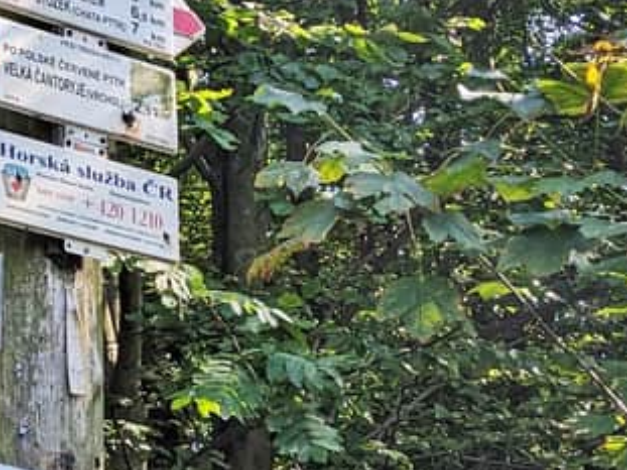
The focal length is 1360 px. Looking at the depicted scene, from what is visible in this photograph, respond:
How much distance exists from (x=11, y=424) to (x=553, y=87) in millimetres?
1545

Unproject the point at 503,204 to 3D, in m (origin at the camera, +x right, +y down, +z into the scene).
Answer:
(0.95, -0.15, 7.12)

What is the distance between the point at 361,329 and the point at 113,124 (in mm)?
4334

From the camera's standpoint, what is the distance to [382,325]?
21.4 ft

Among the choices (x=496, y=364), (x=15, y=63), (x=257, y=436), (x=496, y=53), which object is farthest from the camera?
(x=496, y=53)

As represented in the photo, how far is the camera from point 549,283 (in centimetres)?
717

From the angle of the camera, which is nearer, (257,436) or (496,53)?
(257,436)

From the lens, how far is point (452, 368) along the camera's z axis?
6.00 metres

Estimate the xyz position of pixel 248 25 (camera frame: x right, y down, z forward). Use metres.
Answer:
(-0.27, -0.84, 5.57)

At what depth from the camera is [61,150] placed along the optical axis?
217cm

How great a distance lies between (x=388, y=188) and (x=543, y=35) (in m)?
6.01

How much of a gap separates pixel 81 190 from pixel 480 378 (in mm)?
4467

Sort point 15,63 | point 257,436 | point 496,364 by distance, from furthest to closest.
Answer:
point 257,436, point 496,364, point 15,63

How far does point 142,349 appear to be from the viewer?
6546mm

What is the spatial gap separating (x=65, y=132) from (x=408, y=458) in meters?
5.06

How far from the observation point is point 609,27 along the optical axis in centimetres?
770

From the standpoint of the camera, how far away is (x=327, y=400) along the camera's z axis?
566cm

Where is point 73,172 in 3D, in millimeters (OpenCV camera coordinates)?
(-385, -101, 2171)

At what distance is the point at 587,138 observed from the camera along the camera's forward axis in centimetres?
752

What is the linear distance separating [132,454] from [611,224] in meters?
3.41

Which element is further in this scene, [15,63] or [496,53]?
[496,53]

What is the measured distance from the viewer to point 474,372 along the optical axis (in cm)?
616
